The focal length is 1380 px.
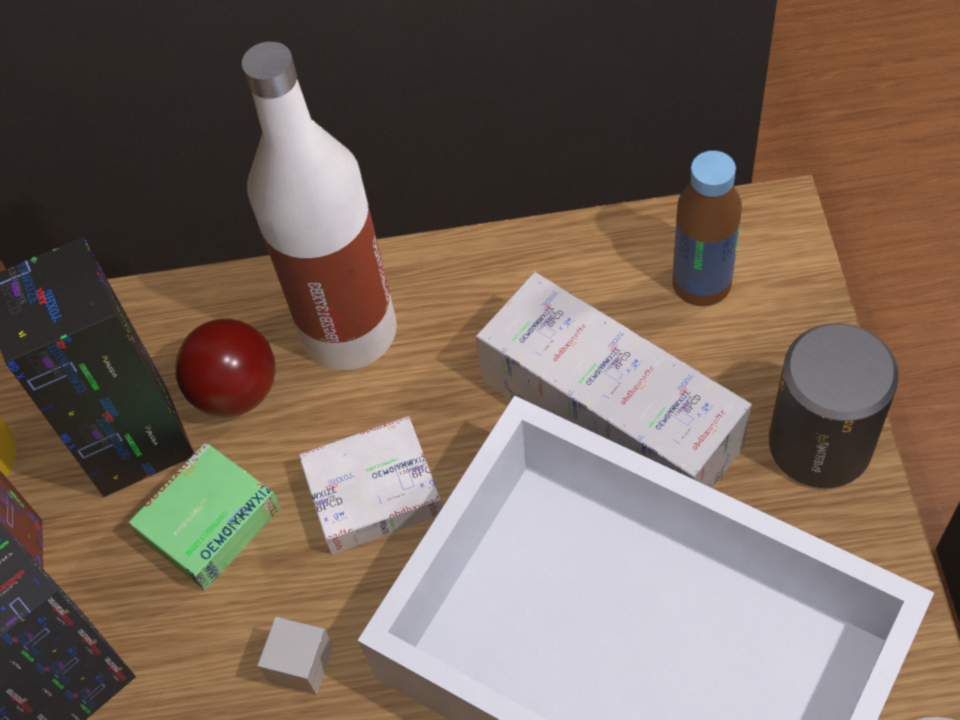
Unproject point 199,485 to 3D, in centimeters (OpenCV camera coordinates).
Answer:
(-20.1, 9.0, 99.0)

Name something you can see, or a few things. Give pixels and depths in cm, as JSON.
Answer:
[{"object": "bottle", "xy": [707, 231], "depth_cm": 98.4}, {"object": "box", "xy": [205, 515], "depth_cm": 97.8}]

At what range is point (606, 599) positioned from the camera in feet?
3.11

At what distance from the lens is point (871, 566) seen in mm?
870

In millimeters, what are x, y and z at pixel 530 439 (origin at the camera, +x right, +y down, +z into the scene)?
(35, 55, 963)

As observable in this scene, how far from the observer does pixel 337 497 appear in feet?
3.21

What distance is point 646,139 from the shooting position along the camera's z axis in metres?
1.33

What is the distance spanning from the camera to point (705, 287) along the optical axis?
1.04 metres

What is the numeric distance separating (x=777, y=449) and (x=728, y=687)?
0.563ft

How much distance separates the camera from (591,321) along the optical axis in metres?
0.99

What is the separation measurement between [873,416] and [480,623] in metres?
0.30

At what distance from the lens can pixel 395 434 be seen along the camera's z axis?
3.283 feet

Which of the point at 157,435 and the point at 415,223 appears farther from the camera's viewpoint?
the point at 415,223

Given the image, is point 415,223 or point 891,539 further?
point 415,223

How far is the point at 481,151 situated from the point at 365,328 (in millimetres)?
351

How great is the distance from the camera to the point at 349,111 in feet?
4.09

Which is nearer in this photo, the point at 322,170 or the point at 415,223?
the point at 322,170

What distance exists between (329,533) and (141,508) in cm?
15.3
